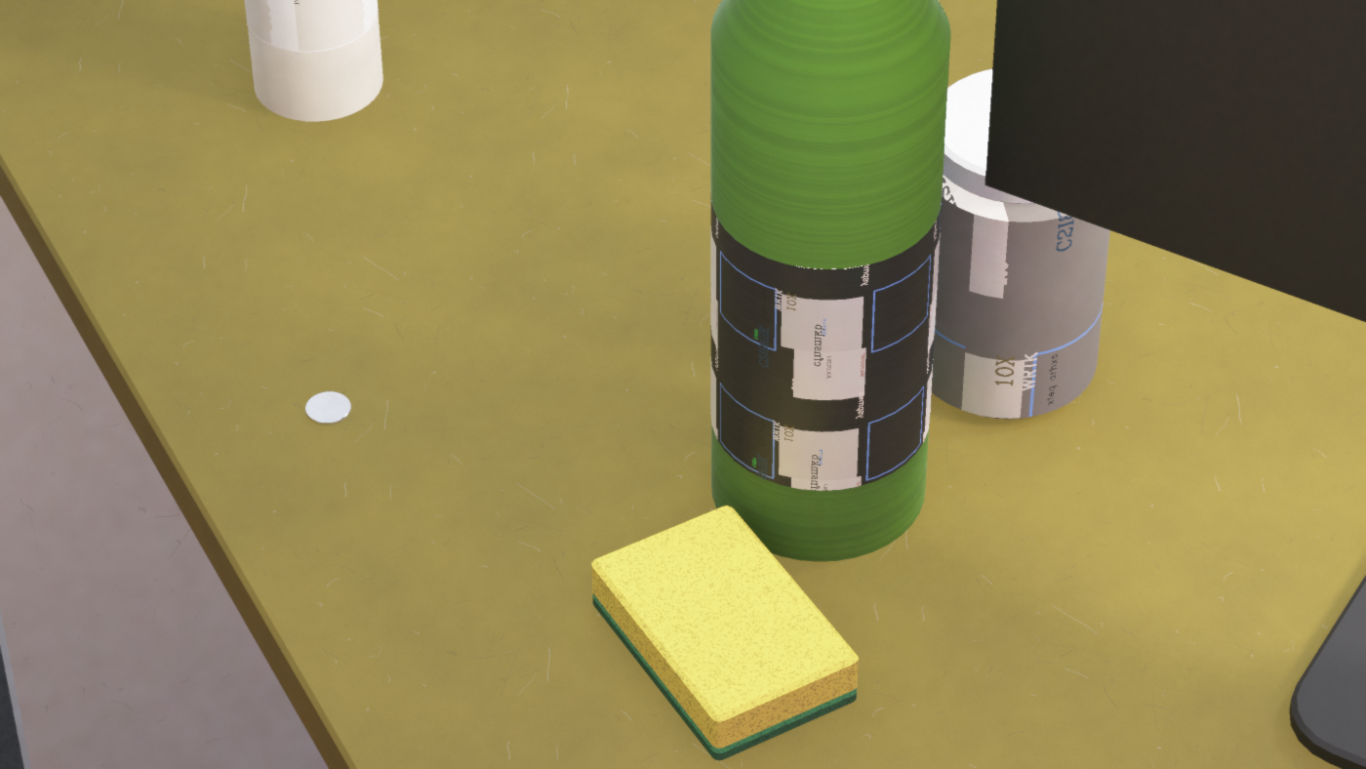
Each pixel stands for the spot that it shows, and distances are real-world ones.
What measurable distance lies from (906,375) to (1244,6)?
0.211 m

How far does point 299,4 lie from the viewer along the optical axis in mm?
1611

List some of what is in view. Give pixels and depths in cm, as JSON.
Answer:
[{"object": "coin", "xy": [328, 408], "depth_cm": 151.1}]

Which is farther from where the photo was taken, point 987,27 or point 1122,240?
point 987,27

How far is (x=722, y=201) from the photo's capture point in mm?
1352

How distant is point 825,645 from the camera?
137.8cm

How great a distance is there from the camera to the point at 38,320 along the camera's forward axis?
189.5 cm

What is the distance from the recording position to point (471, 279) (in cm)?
157.4

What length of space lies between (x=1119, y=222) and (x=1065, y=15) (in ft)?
0.301

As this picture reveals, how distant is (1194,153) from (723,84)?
0.176 metres

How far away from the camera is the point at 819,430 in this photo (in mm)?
1397

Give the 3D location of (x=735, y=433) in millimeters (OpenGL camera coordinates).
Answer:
(21, -19, -1421)

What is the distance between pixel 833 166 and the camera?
130.7 centimetres

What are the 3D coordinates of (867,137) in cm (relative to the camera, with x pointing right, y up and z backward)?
(6.7, 8.9, -130.1)

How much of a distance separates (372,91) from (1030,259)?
1.217 feet

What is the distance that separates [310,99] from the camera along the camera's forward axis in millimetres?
1647

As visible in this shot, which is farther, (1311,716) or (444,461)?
(444,461)

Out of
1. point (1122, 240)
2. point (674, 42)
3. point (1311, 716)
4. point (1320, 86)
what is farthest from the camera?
point (674, 42)
